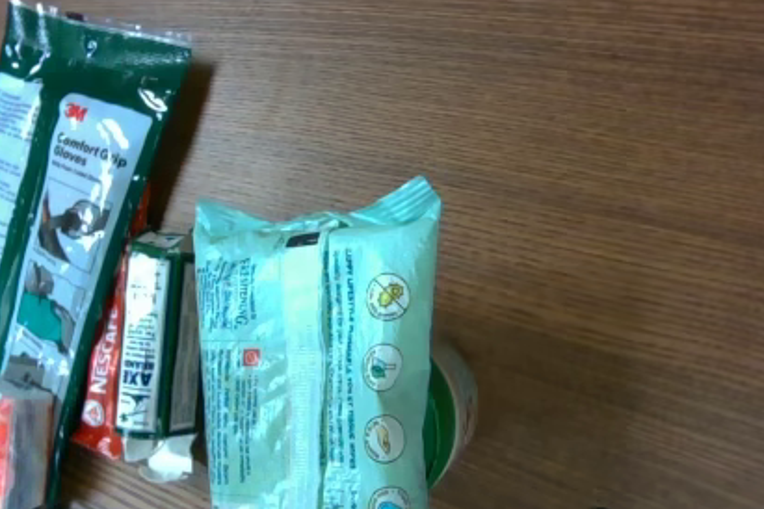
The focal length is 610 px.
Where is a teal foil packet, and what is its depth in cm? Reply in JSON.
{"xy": [315, 281], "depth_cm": 16.9}
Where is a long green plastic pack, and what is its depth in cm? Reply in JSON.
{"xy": [88, 75], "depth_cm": 32.4}
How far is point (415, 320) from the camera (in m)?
0.163
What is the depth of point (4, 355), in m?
0.353
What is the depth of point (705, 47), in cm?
22.7
